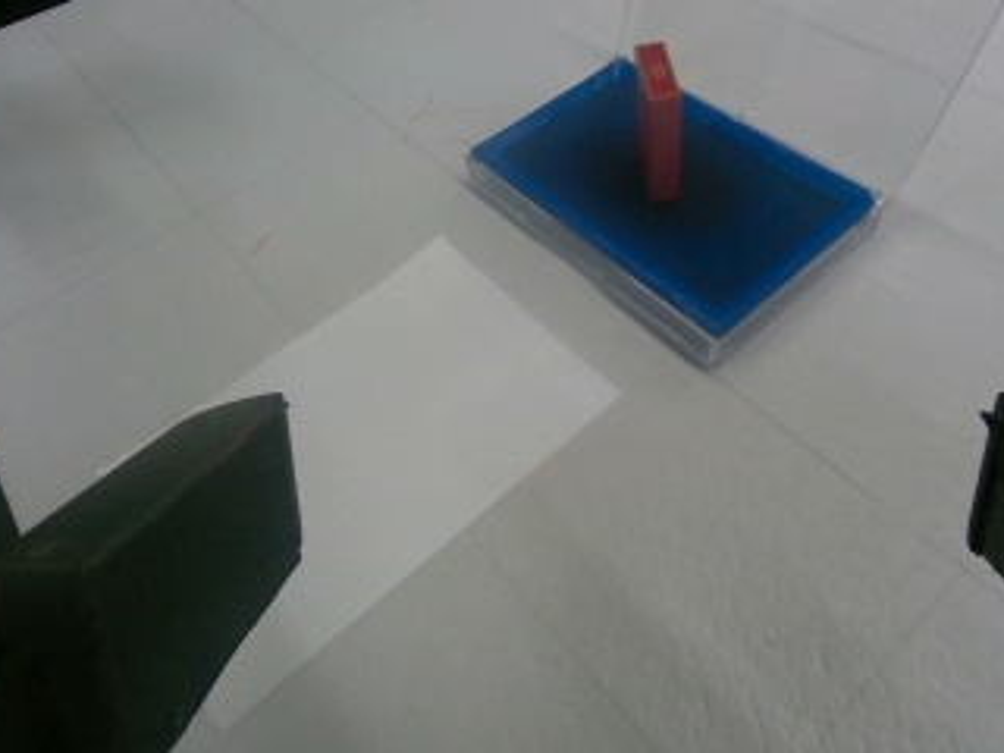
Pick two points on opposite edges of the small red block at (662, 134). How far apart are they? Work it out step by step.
Physical size ≈ 5.2 cm
Edge pixels: (656, 41), (667, 198)
Size in the image = sqrt((667 - 656)^2 + (198 - 41)^2) = 157 px
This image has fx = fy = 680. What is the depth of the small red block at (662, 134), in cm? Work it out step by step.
Depth = focal length * physical size / size in the image = 680 * 5.2 / 157 = 22.5 cm
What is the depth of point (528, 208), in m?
0.264
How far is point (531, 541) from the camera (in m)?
0.200
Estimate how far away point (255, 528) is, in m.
0.080
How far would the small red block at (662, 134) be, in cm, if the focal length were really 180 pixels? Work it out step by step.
Depth = focal length * physical size / size in the image = 180 * 5.2 / 157 = 6.0 cm
